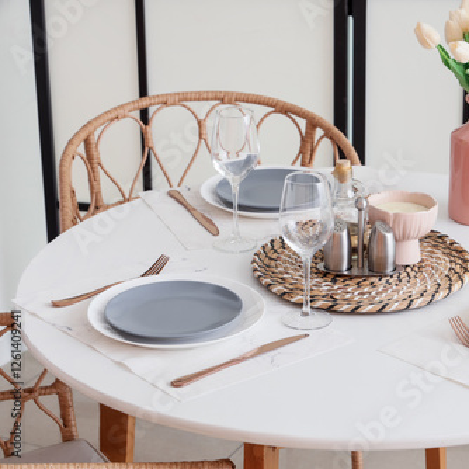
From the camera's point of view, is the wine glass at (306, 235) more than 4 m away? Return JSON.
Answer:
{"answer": false}
